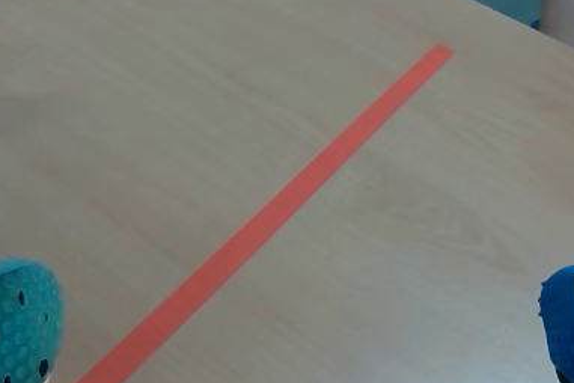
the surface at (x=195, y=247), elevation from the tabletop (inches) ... 0.0
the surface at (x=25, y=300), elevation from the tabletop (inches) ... 9.2
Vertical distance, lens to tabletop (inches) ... 13.1
